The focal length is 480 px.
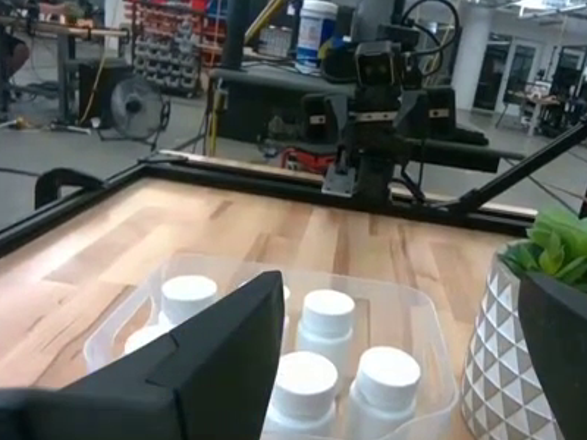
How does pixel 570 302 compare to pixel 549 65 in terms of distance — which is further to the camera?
pixel 549 65

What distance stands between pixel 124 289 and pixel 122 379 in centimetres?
44.7

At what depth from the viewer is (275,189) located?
79.2cm

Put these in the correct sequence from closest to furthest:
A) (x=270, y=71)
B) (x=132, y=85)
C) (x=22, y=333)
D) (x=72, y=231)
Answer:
(x=22, y=333)
(x=72, y=231)
(x=270, y=71)
(x=132, y=85)

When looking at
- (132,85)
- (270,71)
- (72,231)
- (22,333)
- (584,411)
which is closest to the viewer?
(584,411)

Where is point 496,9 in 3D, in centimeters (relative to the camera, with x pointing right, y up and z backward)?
(182.6, 190.3, -401.6)

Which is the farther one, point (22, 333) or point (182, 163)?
point (182, 163)

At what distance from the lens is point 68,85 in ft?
12.620

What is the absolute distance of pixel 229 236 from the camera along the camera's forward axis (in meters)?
0.633

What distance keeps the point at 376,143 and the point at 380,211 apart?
4.92 inches

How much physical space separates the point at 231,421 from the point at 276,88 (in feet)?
3.809

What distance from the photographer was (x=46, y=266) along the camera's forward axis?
0.497 meters

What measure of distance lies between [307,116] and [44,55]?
427.0 centimetres

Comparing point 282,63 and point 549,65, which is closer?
point 282,63

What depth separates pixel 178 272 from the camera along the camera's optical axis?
1.352 ft

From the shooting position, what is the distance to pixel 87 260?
535mm

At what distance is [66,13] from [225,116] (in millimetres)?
3475

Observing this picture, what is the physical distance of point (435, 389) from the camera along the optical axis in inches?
14.89

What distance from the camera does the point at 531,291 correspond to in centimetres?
9.5

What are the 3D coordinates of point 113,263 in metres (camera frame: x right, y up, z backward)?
(-0.187, -0.045, -0.534)

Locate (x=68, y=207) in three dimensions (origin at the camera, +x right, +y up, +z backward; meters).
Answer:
(-0.274, 0.016, -0.629)

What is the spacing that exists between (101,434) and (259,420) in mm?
49

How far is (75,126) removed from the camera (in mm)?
3904
